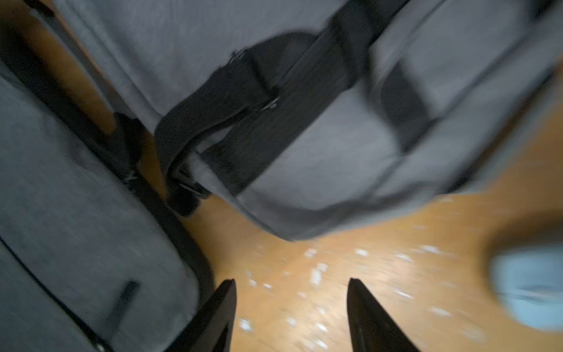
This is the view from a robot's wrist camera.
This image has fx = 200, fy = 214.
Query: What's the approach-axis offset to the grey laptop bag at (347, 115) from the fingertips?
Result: 83 mm
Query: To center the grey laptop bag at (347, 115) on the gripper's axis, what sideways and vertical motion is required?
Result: 46 mm to the right and 60 mm up
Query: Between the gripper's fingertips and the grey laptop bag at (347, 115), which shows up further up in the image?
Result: the grey laptop bag at (347, 115)
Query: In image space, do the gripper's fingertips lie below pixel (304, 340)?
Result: no
